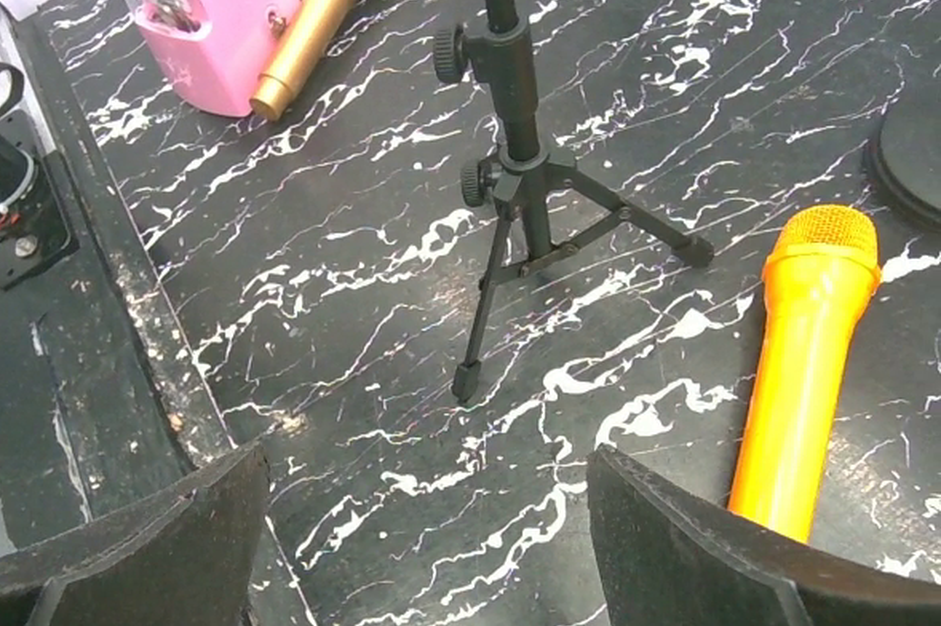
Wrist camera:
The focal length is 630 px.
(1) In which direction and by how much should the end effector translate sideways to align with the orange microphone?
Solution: 7.1 inches to the right
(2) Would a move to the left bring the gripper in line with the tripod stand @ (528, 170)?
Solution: nope
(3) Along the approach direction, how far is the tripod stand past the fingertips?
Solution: roughly 6.7 inches
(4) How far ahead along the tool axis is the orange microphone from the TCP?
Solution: roughly 5.5 inches
